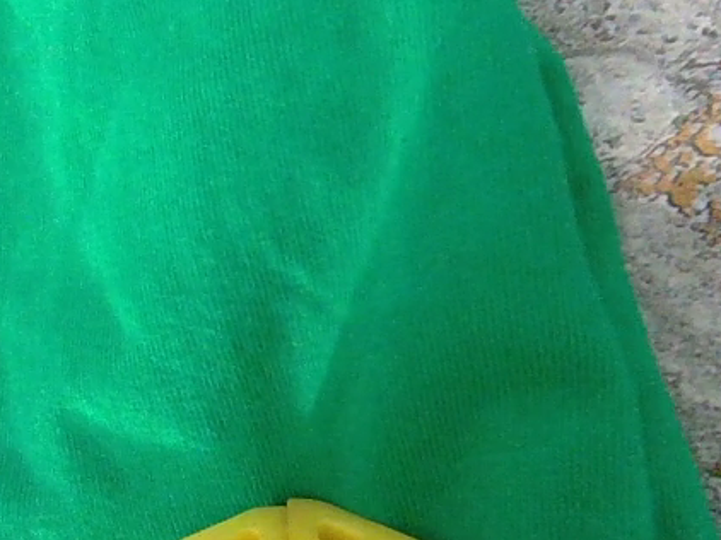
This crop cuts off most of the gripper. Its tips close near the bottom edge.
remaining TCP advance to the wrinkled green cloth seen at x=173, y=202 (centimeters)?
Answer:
around 3.6 centimeters
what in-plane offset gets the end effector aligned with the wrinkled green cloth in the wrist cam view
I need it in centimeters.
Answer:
left by 1.9 centimeters, then up by 3.7 centimeters
